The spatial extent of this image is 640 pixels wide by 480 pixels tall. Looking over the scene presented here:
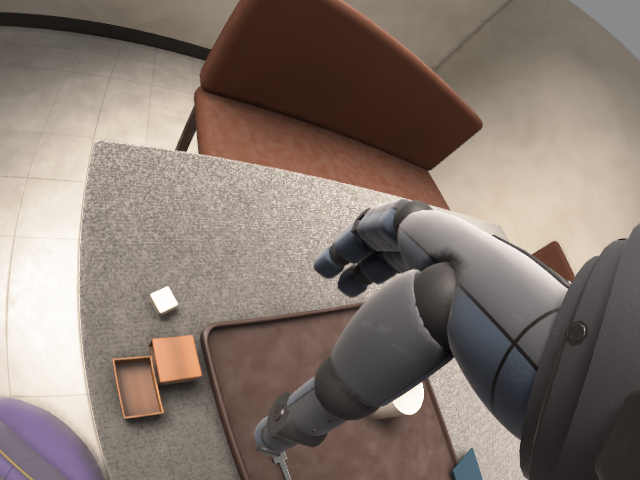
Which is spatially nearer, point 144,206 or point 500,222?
point 144,206

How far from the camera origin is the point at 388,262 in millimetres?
159

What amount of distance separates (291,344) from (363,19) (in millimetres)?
1182

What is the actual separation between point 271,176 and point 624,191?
272.0 centimetres

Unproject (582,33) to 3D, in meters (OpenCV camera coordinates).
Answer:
(2.471, -1.944, 1.645)

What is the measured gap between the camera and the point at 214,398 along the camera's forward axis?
1.267 ft

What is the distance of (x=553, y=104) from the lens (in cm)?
201.6

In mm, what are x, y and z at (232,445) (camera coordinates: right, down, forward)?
(-121, 285, 348)

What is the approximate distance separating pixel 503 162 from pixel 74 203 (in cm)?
315.7

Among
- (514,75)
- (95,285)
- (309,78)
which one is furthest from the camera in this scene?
(514,75)

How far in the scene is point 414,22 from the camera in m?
2.349

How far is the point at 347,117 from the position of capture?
1.465 metres

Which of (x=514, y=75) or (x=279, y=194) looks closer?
(x=279, y=194)

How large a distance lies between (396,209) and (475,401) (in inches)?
36.86

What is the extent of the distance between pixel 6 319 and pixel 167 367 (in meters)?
0.942

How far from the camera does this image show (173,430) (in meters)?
0.330

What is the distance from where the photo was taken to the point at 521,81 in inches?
87.68

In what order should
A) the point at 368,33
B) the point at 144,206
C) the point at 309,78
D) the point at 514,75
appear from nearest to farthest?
the point at 144,206 → the point at 368,33 → the point at 309,78 → the point at 514,75

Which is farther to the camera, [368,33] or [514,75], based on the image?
[514,75]

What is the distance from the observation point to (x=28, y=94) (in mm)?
1005

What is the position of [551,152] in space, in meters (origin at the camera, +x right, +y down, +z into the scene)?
(2.030, -0.767, 2.080)

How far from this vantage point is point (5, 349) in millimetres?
590

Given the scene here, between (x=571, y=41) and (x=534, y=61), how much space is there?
0.478 meters
